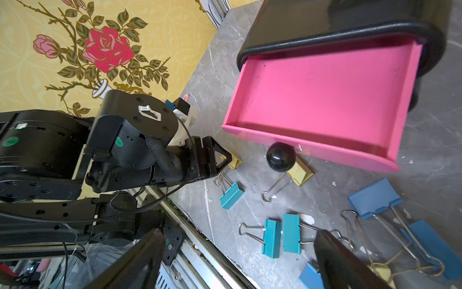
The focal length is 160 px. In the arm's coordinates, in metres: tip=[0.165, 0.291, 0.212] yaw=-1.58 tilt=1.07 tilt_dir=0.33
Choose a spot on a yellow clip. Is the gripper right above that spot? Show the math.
Yellow clip: at (299, 173)
Spot straight below the gripper: (303, 241)
Gap right in the image ≈ 0.012 m (measured parallel to the ground, though from here the point appears left of the landing spot)
Gap up in the image ≈ 0.095 m
Image right, in the arm's axes = (cos(yaw), sin(yaw)) = (cos(-1.58), sin(-1.58)) = (-0.009, -1.000)
Image up, in the arm's axes = (-sin(yaw), cos(yaw)) = (1.000, -0.009)
Move = gap right × image right + gap up × image up = 0.012 × (-0.009, -1.000) + 0.095 × (1.000, -0.009) = (0.095, -0.013) m
Goal = tip + move = (0.165, 0.291) + (0.095, -0.013) = (0.260, 0.278) m
Length of the move = √(0.095² + (-0.013)²) = 0.096 m
Lined up (within 0.02 m)? 0.096 ≥ 0.02, so no
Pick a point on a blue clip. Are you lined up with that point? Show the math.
Blue clip: at (373, 200)
Spot straight below the gripper: (303, 241)
Gap right in the image ≈ 0.098 m
Gap up in the image ≈ 0.046 m
Image right, in the arm's axes = (cos(yaw), sin(yaw)) = (cos(-1.58), sin(-1.58)) = (-0.009, -1.000)
Image up, in the arm's axes = (-sin(yaw), cos(yaw)) = (1.000, -0.009)
Move = gap right × image right + gap up × image up = 0.098 × (-0.009, -1.000) + 0.046 × (1.000, -0.009) = (0.045, -0.098) m
Goal = tip + move = (0.165, 0.291) + (0.045, -0.098) = (0.210, 0.193) m
Length of the move = √(0.045² + (-0.098)²) = 0.108 m
Lined up (within 0.02 m)? 0.108 ≥ 0.02, so no
